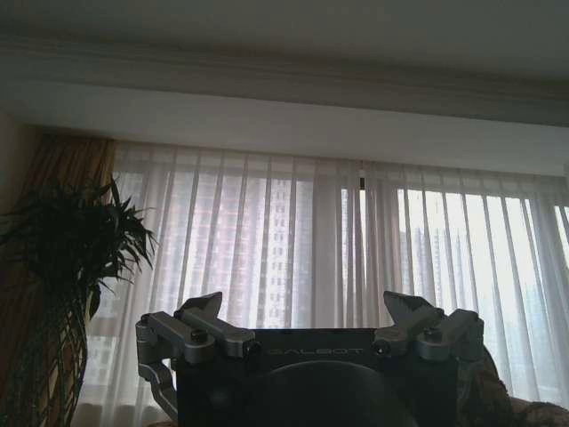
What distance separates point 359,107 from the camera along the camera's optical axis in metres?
2.027

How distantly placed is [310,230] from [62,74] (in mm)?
1849

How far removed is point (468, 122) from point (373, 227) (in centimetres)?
101.3

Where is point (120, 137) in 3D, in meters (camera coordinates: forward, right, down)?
(2.554, -1.223, -0.593)

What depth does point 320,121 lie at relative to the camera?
7.190ft

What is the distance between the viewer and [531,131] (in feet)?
7.038

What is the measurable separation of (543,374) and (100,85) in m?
3.495

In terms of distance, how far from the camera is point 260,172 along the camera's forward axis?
2.777 meters

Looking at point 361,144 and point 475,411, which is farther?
point 361,144

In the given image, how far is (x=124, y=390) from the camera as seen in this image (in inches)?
89.62

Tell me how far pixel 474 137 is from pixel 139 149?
2.421m

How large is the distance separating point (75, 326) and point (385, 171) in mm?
2407

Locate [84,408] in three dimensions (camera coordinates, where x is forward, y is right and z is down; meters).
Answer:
(2.237, -1.312, 1.234)

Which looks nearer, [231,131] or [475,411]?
[475,411]

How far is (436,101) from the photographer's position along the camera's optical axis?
2.057 metres

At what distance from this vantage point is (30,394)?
164.2 centimetres

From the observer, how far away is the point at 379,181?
113.34 inches

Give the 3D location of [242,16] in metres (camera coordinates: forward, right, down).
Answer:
(1.742, -0.224, -1.013)

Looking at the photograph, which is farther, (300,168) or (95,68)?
(300,168)

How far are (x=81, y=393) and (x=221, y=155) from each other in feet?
6.273

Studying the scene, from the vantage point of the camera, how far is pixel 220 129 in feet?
7.782
